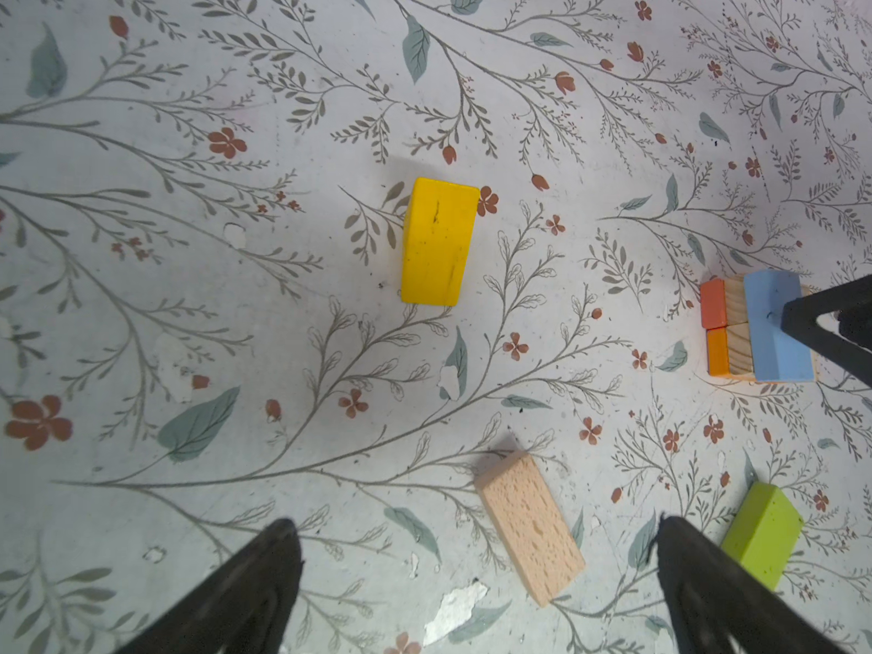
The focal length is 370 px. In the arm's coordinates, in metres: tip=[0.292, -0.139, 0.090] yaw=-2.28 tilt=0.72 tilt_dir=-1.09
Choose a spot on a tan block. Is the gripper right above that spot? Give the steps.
Tan block: pixel (512, 490)
Where the gripper would land: (421, 479)
Error right in the picture ~ 0.041 m
Error up in the picture ~ -0.006 m
Picture right, in the arm's axes = (cos(yaw), sin(yaw)) = (cos(-2.28), sin(-2.28)) = (-0.651, -0.759)
Picture up, in the arm's axes = (-sin(yaw), cos(yaw)) = (0.759, -0.651)
Move = error right * picture right + error up * picture up = 0.041 * (-0.651, -0.759) + (-0.006) * (0.759, -0.651) = (-0.031, -0.027) m
Goal = tip + move = (0.292, -0.139) + (-0.031, -0.027) = (0.261, -0.166) m
Length of the move = sqrt((-0.031)**2 + (-0.027)**2) = 0.041 m
Lined up (within 0.02 m)? 0.041 >= 0.02, so no
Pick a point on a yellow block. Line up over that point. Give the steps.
Yellow block: pixel (439, 219)
Where the gripper would land: (421, 479)
Error right in the picture ~ 0.000 m
Error up in the picture ~ 0.109 m
Picture right, in the arm's axes = (cos(yaw), sin(yaw)) = (cos(-2.28), sin(-2.28)) = (-0.651, -0.759)
Picture up, in the arm's axes = (-sin(yaw), cos(yaw)) = (0.759, -0.651)
Move = error right * picture right + error up * picture up = 0.000 * (-0.651, -0.759) + 0.109 * (0.759, -0.651) = (0.083, -0.071) m
Goal = tip + move = (0.292, -0.139) + (0.083, -0.071) = (0.375, -0.210) m
Length of the move = sqrt(0.083**2 + (-0.071)**2) = 0.109 m
Lined up before the move (within 0.02 m)? 0.109 >= 0.02, so no
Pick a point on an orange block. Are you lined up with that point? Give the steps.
Orange block: pixel (715, 309)
Where the gripper would land: (421, 479)
Error right in the picture ~ 0.189 m
Error up in the picture ~ 0.088 m
Picture right, in the arm's axes = (cos(yaw), sin(yaw)) = (cos(-2.28), sin(-2.28)) = (-0.651, -0.759)
Picture up, in the arm's axes = (-sin(yaw), cos(yaw)) = (0.759, -0.651)
Move = error right * picture right + error up * picture up = 0.189 * (-0.651, -0.759) + 0.088 * (0.759, -0.651) = (-0.056, -0.201) m
Goal = tip + move = (0.292, -0.139) + (-0.056, -0.201) = (0.236, -0.340) m
Length of the move = sqrt((-0.056)**2 + (-0.201)**2) = 0.209 m
Lined up (within 0.02 m)? 0.209 >= 0.02, so no
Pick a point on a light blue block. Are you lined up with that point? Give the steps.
Light blue block: pixel (781, 354)
Where the gripper would land: (421, 479)
Error right in the picture ~ 0.194 m
Error up in the picture ~ 0.057 m
Picture right, in the arm's axes = (cos(yaw), sin(yaw)) = (cos(-2.28), sin(-2.28)) = (-0.651, -0.759)
Picture up, in the arm's axes = (-sin(yaw), cos(yaw)) = (0.759, -0.651)
Move = error right * picture right + error up * picture up = 0.194 * (-0.651, -0.759) + 0.057 * (0.759, -0.651) = (-0.083, -0.184) m
Goal = tip + move = (0.292, -0.139) + (-0.083, -0.184) = (0.209, -0.323) m
Length of the move = sqrt((-0.083)**2 + (-0.184)**2) = 0.202 m
Lined up (within 0.02 m)? 0.202 >= 0.02, so no
